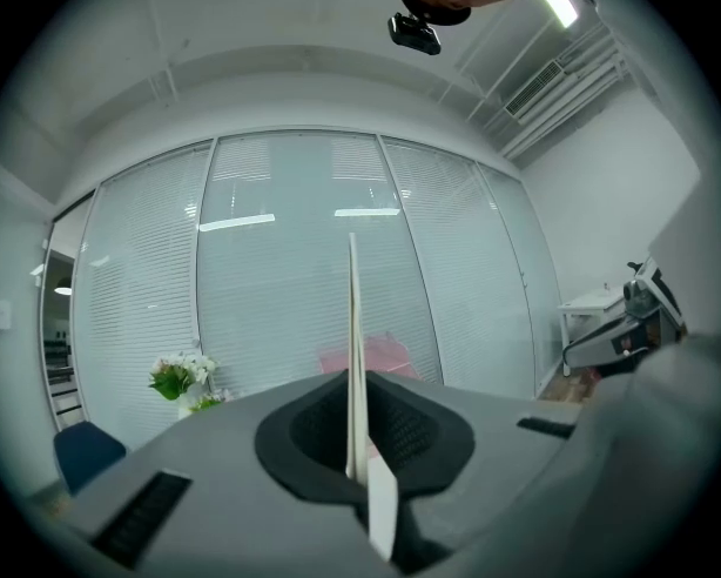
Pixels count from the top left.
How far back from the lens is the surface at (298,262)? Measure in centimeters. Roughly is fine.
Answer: 74 centimeters from the camera.
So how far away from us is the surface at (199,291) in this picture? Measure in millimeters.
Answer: It's about 594 millimeters away.
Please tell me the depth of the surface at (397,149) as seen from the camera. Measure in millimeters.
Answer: Approximately 1058 millimeters.
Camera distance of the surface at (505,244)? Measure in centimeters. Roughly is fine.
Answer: Depth: 123 centimeters.
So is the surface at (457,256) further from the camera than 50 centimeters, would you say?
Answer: Yes.
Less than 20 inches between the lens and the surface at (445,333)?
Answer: No.
